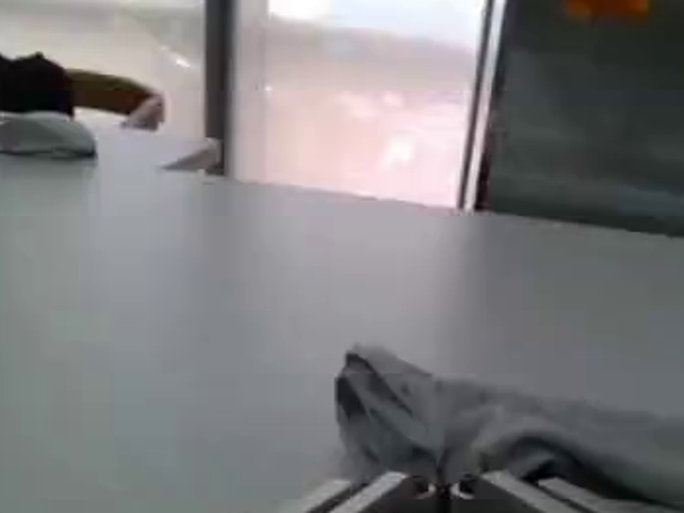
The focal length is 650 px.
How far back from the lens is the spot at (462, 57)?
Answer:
164.5 cm.
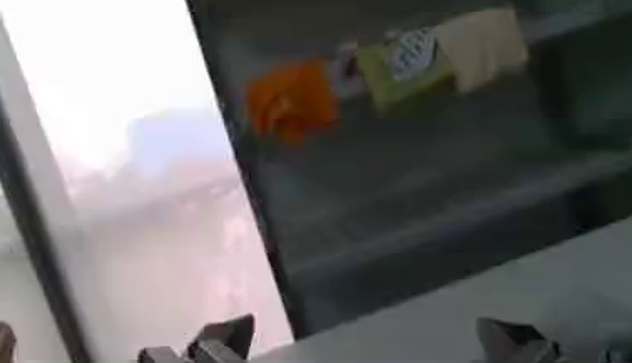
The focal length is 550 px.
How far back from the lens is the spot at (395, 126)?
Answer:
159.7 cm.
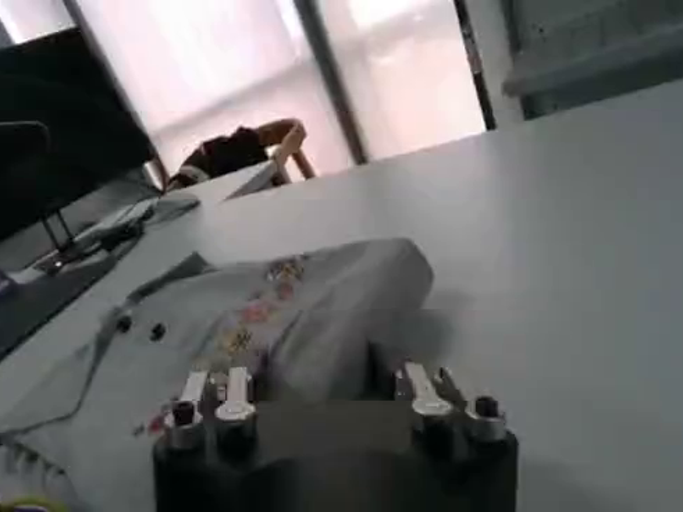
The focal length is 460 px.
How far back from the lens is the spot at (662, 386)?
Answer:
17.8 cm.
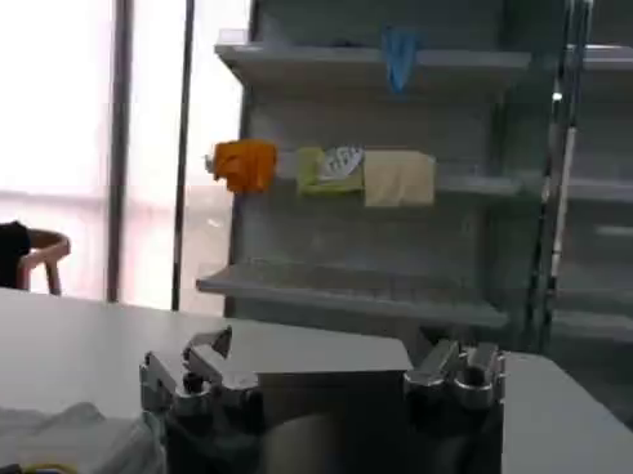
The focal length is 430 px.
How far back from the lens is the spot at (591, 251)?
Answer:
146.7 cm.
